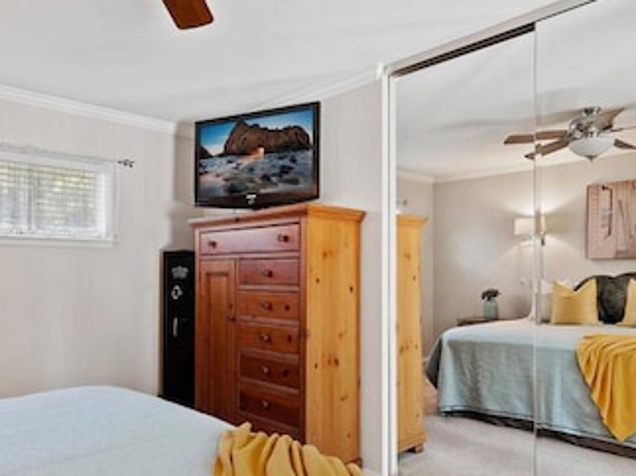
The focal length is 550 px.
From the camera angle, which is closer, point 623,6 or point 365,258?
point 623,6

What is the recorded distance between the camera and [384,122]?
3.17m

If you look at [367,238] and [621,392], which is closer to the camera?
[621,392]

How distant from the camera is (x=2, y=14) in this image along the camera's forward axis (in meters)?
2.41

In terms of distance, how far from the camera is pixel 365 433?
126 inches

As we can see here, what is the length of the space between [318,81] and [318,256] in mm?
1120

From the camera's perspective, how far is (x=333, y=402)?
121 inches

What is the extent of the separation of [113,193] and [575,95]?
2965 mm

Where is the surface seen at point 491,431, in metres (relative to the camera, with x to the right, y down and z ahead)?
(0.95, 1.08, 3.08)

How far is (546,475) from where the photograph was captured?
105 inches

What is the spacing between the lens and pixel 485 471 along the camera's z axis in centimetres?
302

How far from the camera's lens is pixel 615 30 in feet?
7.95

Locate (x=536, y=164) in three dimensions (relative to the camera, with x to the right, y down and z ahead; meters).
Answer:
(1.05, -0.36, 2.68)

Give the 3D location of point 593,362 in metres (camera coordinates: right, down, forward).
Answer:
(1.24, 0.56, 2.53)

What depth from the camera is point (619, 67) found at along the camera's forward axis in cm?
244

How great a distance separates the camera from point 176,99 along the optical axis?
363 centimetres

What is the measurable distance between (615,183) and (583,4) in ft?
2.55

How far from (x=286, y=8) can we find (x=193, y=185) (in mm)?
1948

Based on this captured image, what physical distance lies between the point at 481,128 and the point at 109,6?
6.50 ft

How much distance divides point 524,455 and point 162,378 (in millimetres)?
2524

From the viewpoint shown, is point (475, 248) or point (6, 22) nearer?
point (6, 22)
